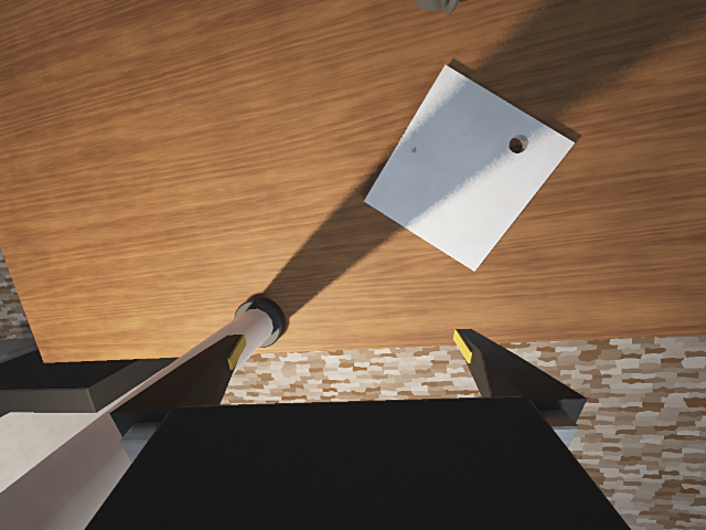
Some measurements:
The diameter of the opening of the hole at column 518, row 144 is 23mm.
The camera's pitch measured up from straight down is 14°.
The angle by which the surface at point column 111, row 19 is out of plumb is 90°.
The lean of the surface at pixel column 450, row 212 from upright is 90°.
